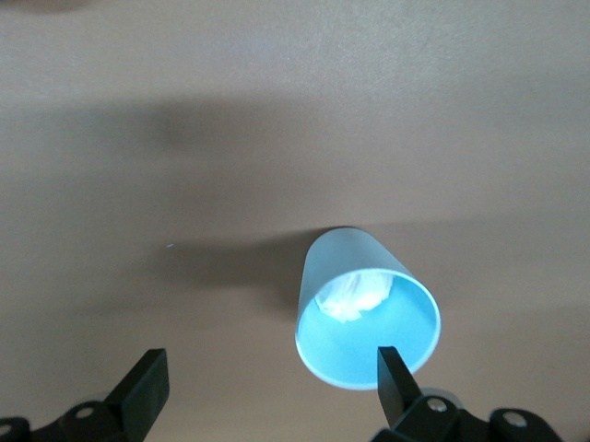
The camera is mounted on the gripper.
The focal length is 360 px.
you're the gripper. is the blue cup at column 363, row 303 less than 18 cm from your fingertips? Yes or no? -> yes
